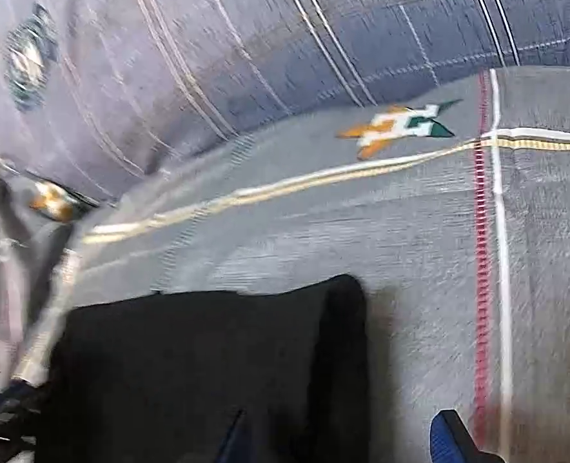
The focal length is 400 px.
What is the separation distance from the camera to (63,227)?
54.2 centimetres

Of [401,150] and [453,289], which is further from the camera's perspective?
[401,150]

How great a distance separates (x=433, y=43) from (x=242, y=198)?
0.745ft

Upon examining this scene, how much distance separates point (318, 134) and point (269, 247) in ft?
0.468

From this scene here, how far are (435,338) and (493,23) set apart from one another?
11.82 inches

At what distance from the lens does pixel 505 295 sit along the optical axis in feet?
0.515

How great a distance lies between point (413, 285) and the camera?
0.185 meters

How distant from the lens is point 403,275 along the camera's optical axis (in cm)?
19.2

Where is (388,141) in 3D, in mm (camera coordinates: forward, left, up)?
(292, -77, 71)

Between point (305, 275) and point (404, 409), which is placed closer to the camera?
point (404, 409)

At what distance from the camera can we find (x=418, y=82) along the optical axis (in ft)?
1.170

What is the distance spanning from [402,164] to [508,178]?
0.251 ft

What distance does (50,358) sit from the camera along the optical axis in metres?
0.210

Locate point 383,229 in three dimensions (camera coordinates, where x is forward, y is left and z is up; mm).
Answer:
(220, -56, 2)

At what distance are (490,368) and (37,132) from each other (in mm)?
656

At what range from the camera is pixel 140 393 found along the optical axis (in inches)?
6.10

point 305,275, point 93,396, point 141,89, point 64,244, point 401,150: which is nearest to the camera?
point 93,396

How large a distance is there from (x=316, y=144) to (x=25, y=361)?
0.405m

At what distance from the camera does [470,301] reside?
6.47 inches

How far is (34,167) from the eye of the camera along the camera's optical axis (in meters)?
0.564

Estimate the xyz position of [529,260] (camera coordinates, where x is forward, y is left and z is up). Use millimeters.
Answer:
(161, -114, -9)

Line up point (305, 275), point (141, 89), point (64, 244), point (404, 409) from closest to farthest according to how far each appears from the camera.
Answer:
point (404, 409)
point (305, 275)
point (141, 89)
point (64, 244)

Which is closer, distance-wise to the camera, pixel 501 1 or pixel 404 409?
pixel 404 409
